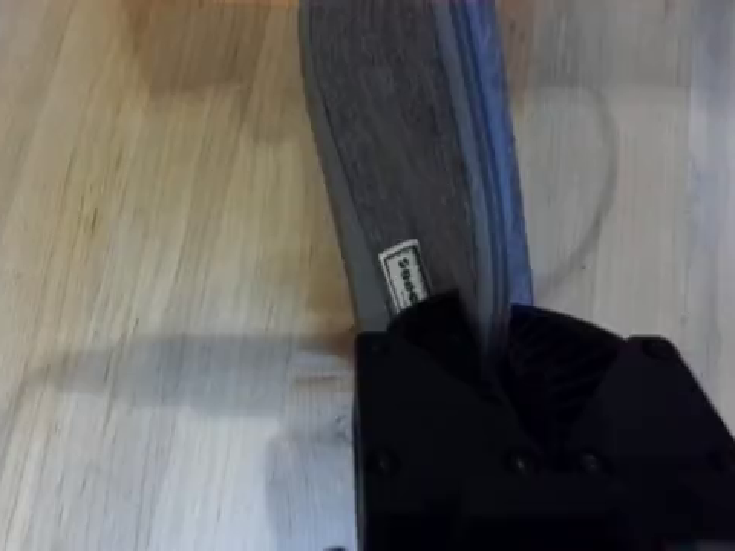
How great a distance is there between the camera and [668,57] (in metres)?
0.313

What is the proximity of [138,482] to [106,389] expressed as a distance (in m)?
0.041

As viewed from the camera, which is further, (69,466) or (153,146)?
(153,146)

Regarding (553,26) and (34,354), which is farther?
(553,26)

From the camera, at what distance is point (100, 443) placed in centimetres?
22.8

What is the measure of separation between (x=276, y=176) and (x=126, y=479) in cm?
14.8

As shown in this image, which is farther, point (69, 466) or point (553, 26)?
point (553, 26)

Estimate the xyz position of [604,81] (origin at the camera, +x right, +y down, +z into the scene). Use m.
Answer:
(0.125, -0.103, 0.303)

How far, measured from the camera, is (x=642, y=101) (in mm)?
304

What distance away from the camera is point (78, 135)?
0.829ft

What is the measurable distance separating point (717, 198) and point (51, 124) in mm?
333

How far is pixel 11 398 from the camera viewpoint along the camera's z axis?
0.226 m

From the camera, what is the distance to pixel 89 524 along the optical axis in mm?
221

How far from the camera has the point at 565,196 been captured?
28.5 centimetres

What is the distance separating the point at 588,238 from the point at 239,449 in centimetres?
19.5

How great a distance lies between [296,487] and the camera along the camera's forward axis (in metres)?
0.237

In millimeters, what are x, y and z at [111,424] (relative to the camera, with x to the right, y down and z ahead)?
(-108, 63, 230)
